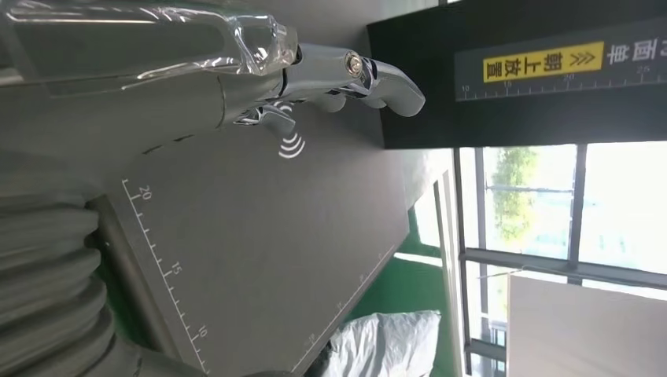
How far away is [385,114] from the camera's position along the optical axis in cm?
37.8

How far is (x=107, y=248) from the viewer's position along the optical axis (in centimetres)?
15.7
